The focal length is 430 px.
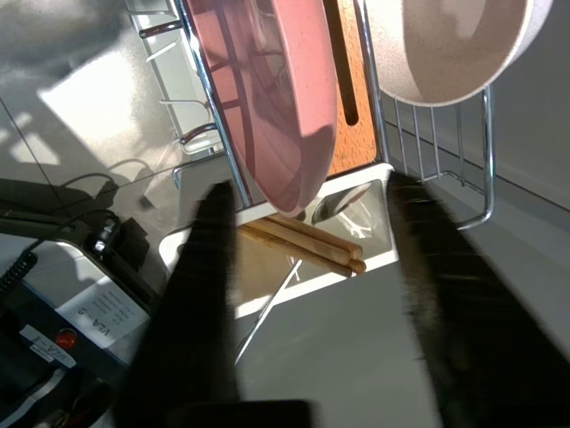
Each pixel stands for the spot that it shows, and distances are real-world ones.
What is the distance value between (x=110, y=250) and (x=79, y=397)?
0.28 m

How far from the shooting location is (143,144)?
0.73 meters

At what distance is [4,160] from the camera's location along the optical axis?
2.453ft

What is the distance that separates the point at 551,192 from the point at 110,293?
576mm

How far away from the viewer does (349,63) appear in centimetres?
27.5

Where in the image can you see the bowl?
(450, 30)

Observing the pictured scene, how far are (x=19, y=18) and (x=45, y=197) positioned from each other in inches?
11.93

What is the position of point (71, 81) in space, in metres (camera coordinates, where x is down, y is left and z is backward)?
(-0.216, 0.350, -0.692)

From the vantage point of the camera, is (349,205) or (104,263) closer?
(349,205)

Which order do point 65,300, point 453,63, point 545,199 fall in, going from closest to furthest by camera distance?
point 453,63 < point 545,199 < point 65,300

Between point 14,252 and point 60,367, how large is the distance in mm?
217

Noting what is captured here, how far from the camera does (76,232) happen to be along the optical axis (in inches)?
24.04

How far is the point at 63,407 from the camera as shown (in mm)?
720

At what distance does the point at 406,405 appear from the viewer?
0.29 meters

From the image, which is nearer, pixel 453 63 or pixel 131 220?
pixel 453 63

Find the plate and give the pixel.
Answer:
(265, 84)

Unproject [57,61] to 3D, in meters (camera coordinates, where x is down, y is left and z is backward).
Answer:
(-0.244, 0.365, -0.677)

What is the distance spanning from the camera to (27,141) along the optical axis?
735mm

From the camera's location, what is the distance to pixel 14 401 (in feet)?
2.30
